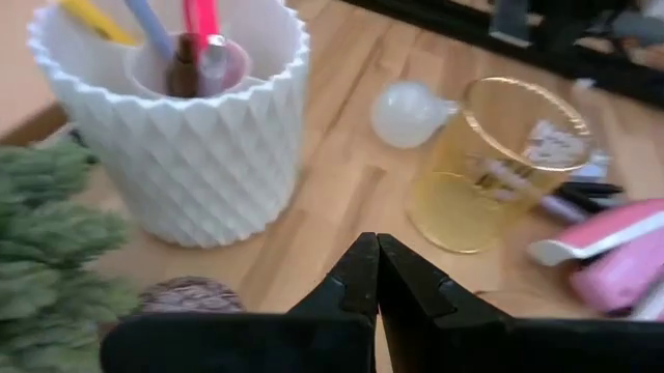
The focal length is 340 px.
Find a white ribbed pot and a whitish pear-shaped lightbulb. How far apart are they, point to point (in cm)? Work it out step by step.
White ribbed pot: pixel (199, 154), depth ≈ 15.2 cm
Whitish pear-shaped lightbulb: pixel (411, 112), depth ≈ 29.4 cm
Offset in the image plane ≈ 13.8 cm
Depth offset = 29.4 - 15.2 = 14.2 cm
Distance = sqrt(offset in the image plane^2 + depth offset^2) = sqrt(13.8^2 + 14.2^2) = 19.8 cm
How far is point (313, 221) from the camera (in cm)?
25.7
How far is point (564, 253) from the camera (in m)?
0.225
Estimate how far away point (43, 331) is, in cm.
10.9
